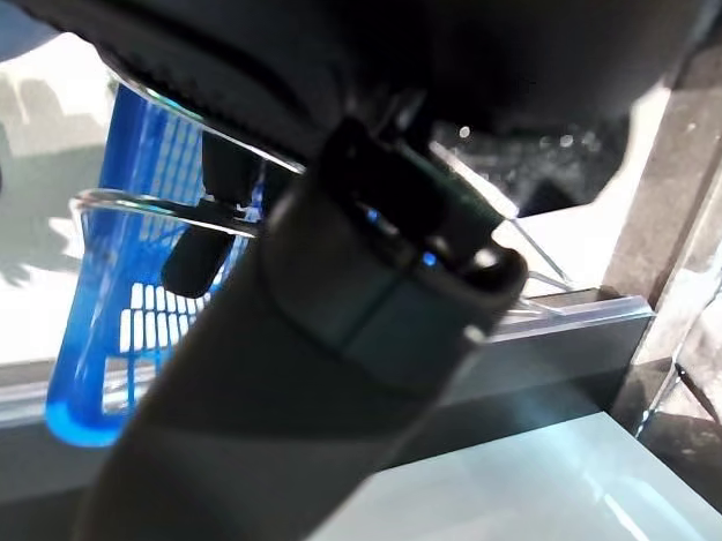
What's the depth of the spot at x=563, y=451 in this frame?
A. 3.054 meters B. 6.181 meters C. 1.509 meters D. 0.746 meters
D
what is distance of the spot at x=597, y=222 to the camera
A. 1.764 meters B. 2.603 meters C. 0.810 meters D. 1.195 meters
C
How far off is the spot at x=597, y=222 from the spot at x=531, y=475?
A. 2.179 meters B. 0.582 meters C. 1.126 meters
B
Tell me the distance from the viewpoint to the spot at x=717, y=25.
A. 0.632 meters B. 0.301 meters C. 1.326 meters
A
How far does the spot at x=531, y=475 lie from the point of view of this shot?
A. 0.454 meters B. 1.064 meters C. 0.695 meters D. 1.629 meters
C
